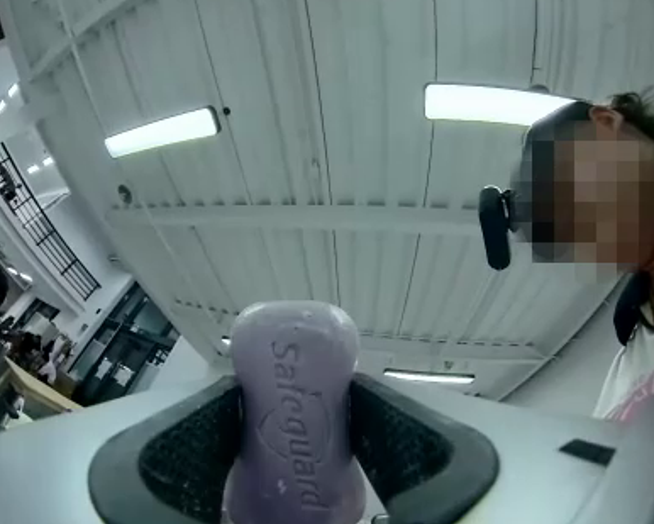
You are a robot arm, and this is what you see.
the spot at (177, 348) z-depth: 5.28 m
est. distance the spot at (177, 348) to the spot at (124, 180): 4.44 m
line length the spot at (344, 94) to the spot at (429, 353): 2.97 m
distance between the spot at (124, 172) and the spot at (232, 46): 1.88 m
